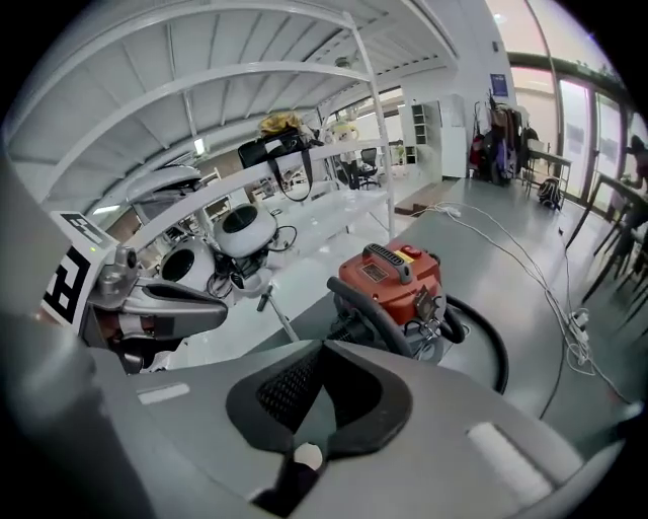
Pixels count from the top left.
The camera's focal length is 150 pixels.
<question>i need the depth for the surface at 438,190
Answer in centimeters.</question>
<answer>about 208.3 centimeters</answer>
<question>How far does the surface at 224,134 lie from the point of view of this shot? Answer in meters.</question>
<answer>about 2.874 meters</answer>
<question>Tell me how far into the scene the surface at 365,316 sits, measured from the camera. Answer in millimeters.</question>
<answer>about 295 millimeters</answer>
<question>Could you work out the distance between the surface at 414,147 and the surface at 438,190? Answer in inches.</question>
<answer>about 53.9 inches</answer>
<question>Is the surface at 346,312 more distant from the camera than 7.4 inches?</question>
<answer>yes</answer>
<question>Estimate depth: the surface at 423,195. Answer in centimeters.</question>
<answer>about 207.7 centimeters</answer>
